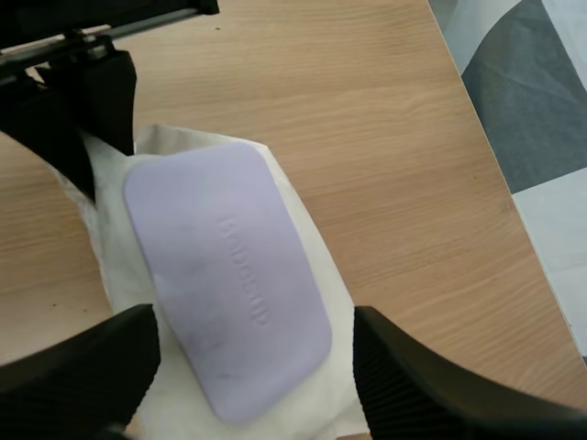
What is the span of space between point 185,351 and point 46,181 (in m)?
0.149

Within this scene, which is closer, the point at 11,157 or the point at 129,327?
the point at 129,327

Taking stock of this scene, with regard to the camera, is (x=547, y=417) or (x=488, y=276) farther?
(x=488, y=276)

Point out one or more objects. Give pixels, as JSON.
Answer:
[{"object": "lid", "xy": [225, 266]}]

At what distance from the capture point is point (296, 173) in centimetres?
27.0

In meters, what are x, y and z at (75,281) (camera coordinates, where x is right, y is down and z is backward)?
(-0.127, 0.034, -0.204)

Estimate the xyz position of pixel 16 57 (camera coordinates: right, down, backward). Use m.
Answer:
(-0.091, -0.055, -0.116)

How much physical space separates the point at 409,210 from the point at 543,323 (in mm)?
160

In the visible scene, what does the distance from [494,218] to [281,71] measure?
23.2cm

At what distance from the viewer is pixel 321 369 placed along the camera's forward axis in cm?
17.0

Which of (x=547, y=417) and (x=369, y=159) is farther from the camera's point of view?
(x=369, y=159)

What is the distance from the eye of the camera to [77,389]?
0.075m

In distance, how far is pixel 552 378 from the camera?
298mm

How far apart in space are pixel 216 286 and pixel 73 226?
0.385ft

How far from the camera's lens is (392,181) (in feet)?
0.977

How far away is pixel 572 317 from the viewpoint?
31.7 centimetres

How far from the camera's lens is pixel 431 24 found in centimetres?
36.4

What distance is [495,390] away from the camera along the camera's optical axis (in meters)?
0.064
